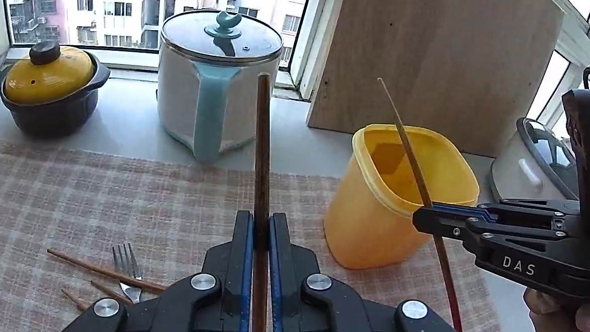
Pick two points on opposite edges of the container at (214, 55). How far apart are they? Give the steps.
True size ≈ 19.9 cm
Edge pixels: (201, 162), (226, 11)
Size in the image = √((226 − 201)² + (162 − 11)²) = 153 px
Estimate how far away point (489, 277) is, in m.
0.341
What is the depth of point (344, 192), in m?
0.317
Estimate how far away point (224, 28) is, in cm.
39.0
